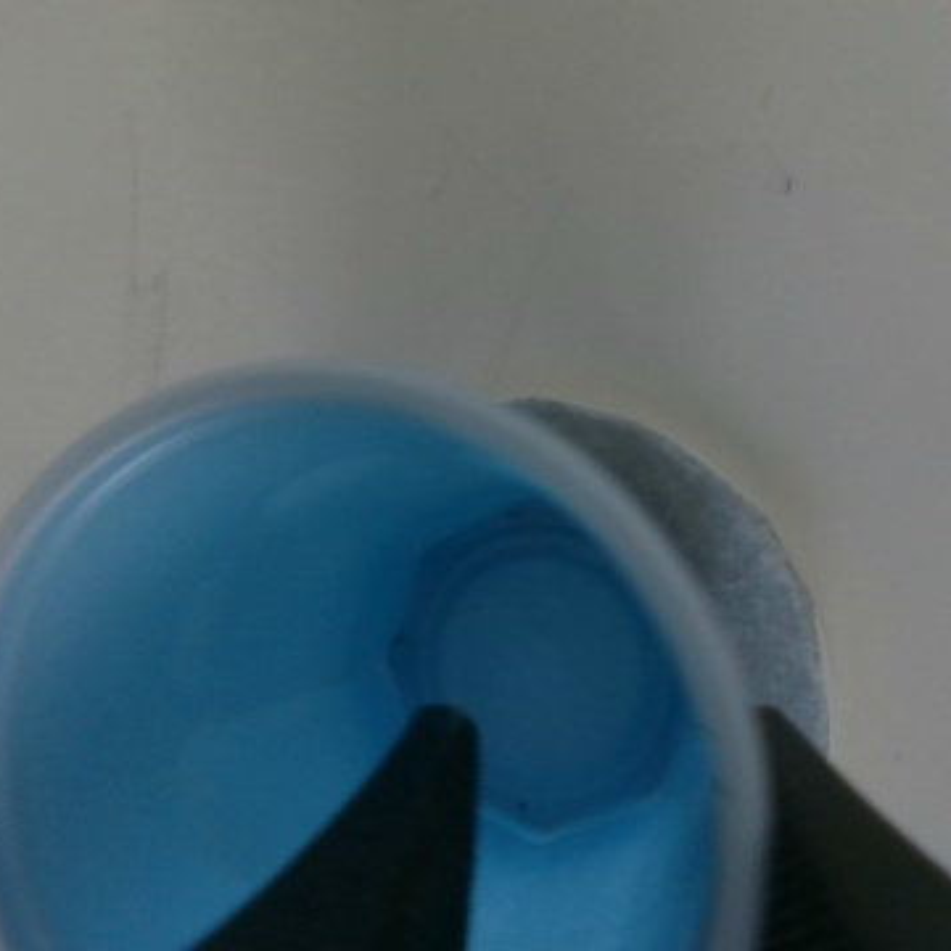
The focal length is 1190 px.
Centering the tool tip on the cup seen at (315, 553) calls for a sideways translation of 3.6 centimetres left.
The forward offset of the cup from the gripper's fingertips along the tool axis is 4.6 centimetres.
